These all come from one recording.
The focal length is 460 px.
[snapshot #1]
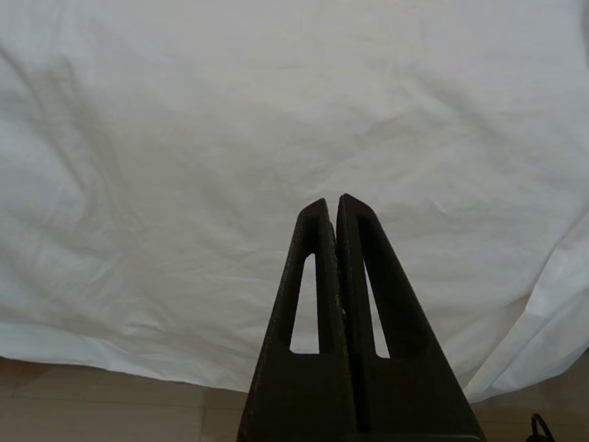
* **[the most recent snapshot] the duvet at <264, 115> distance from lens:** 37.8 cm
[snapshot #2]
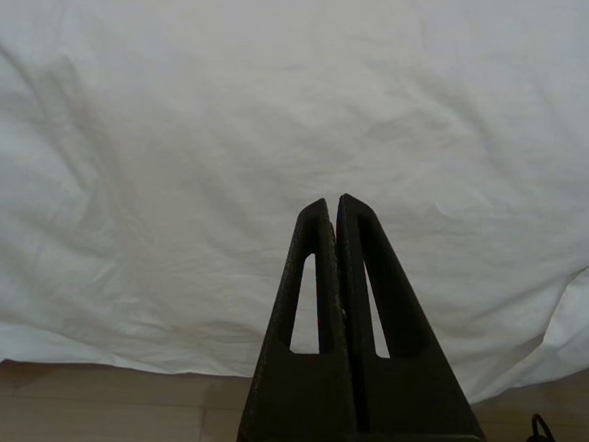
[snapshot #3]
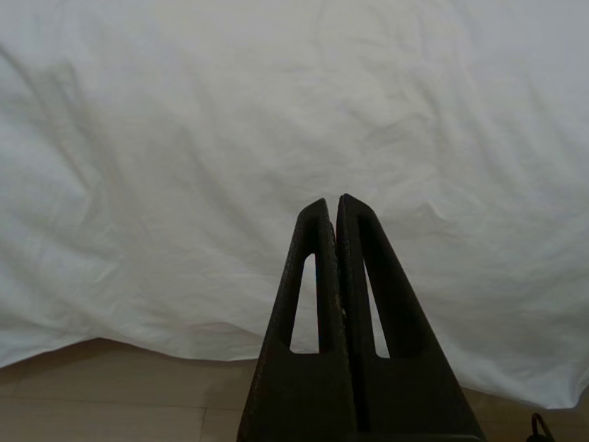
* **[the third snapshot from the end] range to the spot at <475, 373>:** 41.8 cm
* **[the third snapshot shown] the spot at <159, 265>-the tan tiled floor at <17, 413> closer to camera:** The spot at <159, 265>
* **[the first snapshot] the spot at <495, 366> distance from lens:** 40.5 cm
